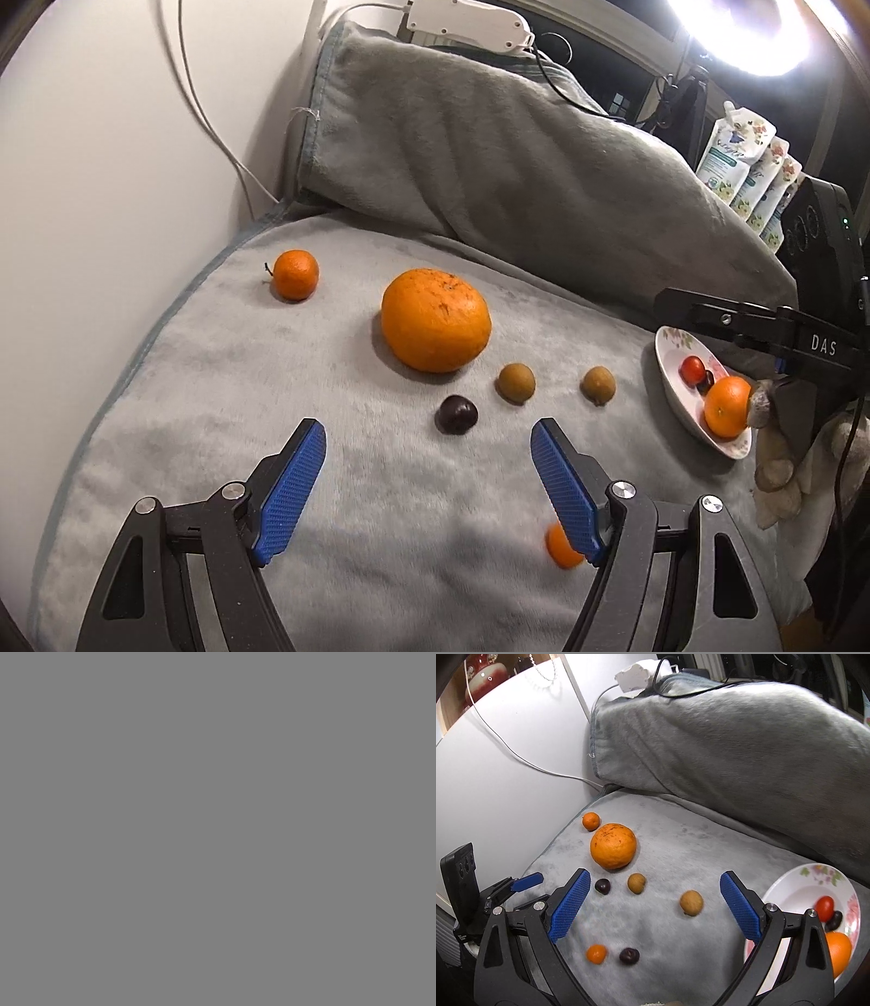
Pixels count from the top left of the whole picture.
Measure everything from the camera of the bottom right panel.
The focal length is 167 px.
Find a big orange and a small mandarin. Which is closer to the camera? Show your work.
Big orange: pixel (613, 845), depth ≈ 22.2 cm
Small mandarin: pixel (591, 821), depth ≈ 31.6 cm
Compare the depths: 22.2 < 31.6
Closer to the camera: big orange
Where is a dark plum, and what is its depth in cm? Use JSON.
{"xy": [602, 886], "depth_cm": 21.9}
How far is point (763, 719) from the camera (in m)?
0.108
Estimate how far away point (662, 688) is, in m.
0.169
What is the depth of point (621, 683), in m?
0.243
